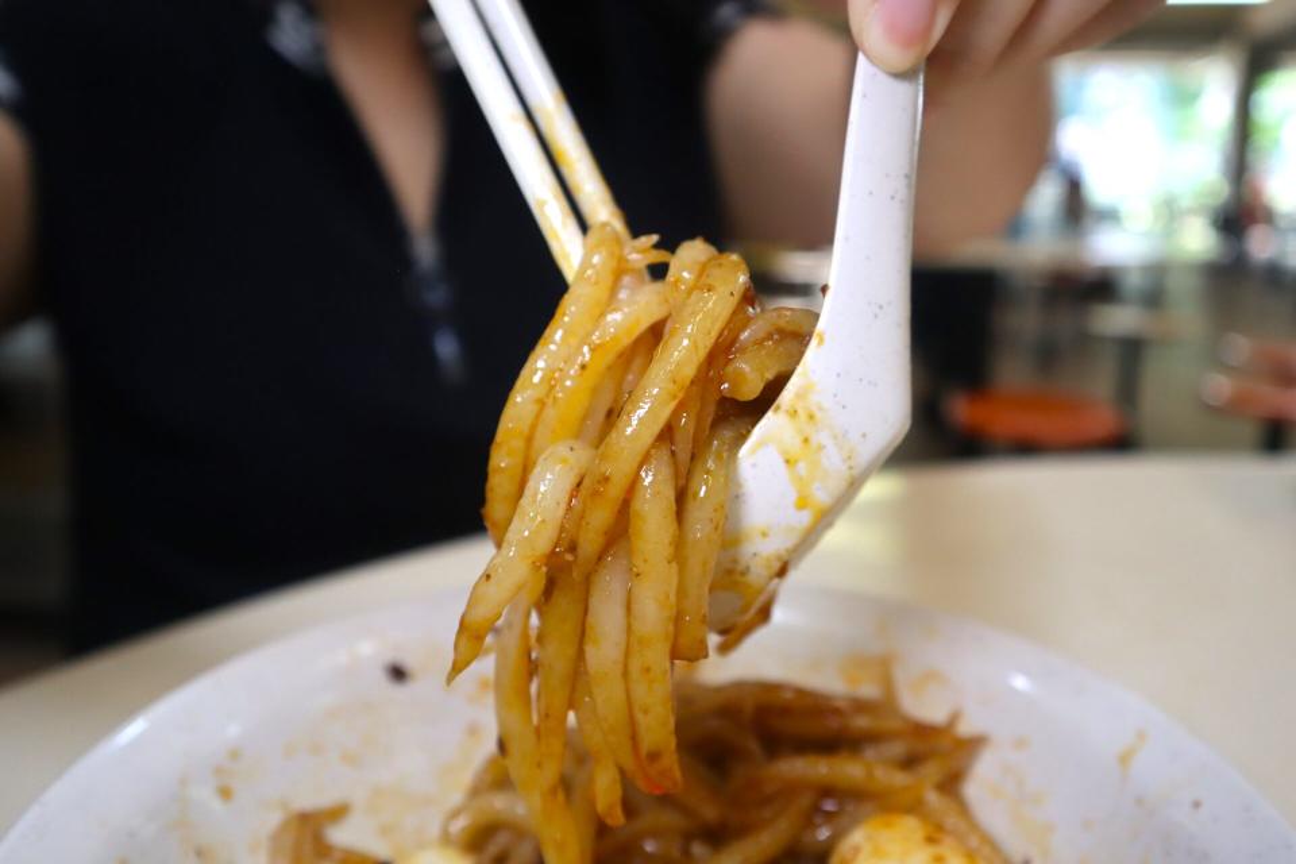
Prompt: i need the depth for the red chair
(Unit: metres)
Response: 2.38 m.

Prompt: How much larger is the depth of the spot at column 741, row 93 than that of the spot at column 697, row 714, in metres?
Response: 0.53 m.

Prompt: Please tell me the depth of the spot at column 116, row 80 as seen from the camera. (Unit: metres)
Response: 1.27 m.

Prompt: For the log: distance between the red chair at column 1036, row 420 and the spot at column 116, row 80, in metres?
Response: 1.64 m.

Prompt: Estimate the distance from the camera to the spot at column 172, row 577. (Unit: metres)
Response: 1.31 m.

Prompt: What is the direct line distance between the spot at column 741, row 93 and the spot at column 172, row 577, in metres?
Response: 0.77 m.

